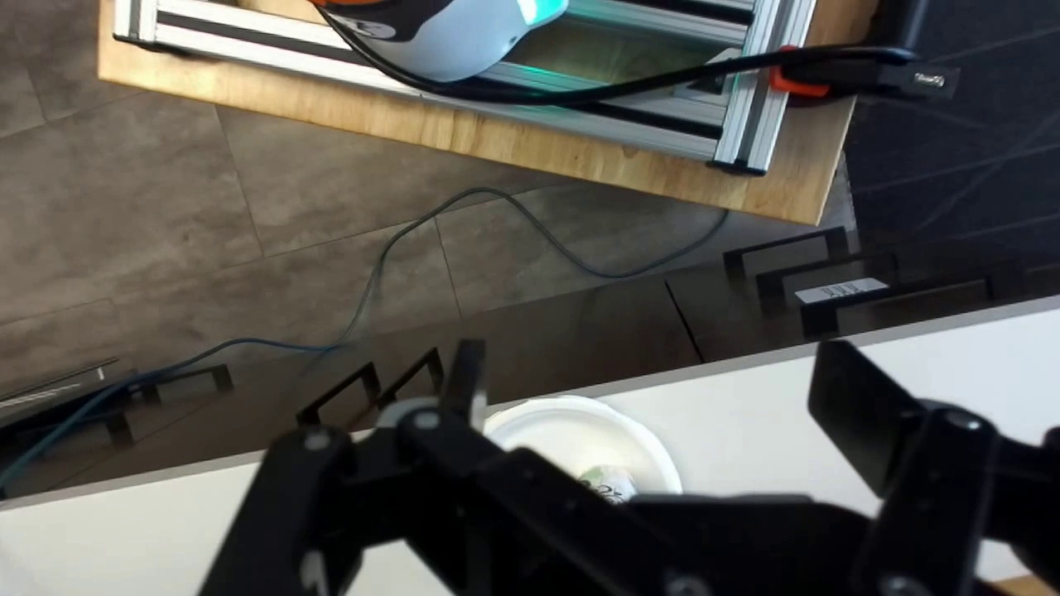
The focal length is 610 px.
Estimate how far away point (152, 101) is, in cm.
149.2
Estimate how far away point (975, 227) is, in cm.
120.8
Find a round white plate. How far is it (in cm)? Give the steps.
Location: (572, 434)
Edge pixels: (515, 406), (681, 488)
Apparent size = √((681 − 515)² + (488 − 406)²) = 185 px
True size ≈ 17.1 cm
Distance from the camera = focal length × true size / apparent size = 610 × 17.1 / 185 = 56.4 cm
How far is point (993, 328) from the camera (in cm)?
51.4
